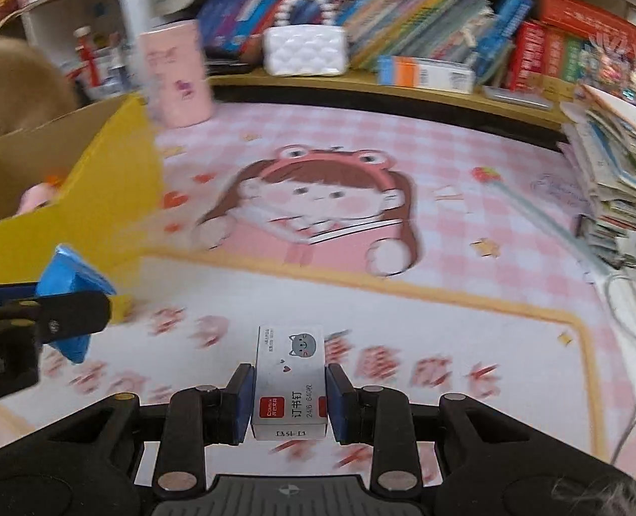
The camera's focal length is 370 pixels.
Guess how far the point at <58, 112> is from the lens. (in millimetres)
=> 418 mm.
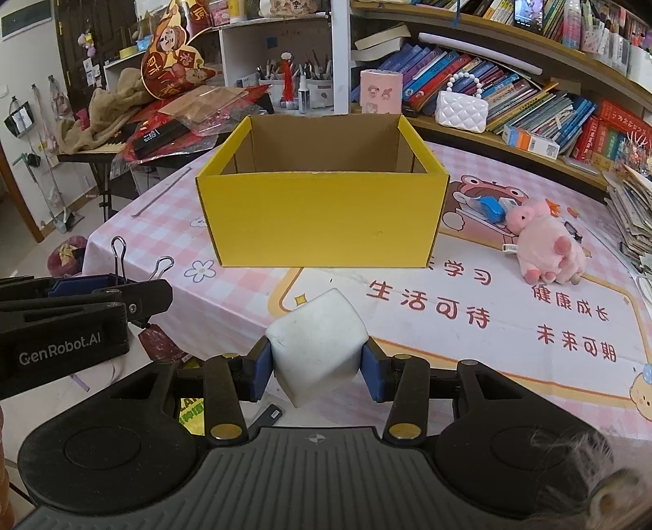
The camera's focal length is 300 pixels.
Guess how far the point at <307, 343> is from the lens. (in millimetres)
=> 130 mm.
